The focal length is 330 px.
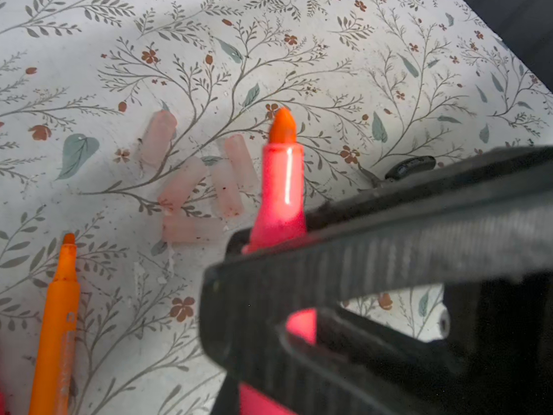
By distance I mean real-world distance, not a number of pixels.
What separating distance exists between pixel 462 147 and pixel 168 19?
0.306 m

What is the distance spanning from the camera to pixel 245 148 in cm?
24.5

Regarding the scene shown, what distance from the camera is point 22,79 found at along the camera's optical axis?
211 millimetres

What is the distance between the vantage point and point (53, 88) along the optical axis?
21.6 centimetres

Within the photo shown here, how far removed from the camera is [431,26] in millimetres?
416

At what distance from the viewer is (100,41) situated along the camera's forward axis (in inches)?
9.50

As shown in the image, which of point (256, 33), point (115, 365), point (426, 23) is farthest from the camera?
point (426, 23)

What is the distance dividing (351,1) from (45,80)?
12.77 inches

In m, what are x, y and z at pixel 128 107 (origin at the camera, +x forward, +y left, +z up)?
(0.230, 0.105, 0.066)

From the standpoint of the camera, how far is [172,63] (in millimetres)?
257

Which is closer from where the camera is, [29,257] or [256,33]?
[29,257]

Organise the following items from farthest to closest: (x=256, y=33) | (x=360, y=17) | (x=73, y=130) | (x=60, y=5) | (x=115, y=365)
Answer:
(x=360, y=17) → (x=256, y=33) → (x=60, y=5) → (x=73, y=130) → (x=115, y=365)

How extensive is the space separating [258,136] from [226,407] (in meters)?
0.206

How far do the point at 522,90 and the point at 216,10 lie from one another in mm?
401

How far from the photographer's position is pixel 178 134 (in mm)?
236

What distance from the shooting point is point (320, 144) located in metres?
0.279

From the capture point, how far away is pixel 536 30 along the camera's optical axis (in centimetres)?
47.3

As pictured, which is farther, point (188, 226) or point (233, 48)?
point (233, 48)

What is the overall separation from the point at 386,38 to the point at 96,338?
0.380 metres

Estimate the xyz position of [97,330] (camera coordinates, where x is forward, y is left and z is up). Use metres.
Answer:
(0.179, 0.094, -0.060)

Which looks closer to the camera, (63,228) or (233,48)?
(63,228)

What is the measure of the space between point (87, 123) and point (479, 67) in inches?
17.65

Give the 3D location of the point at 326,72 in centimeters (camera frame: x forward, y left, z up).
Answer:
(31.5, -4.8, 12.3)
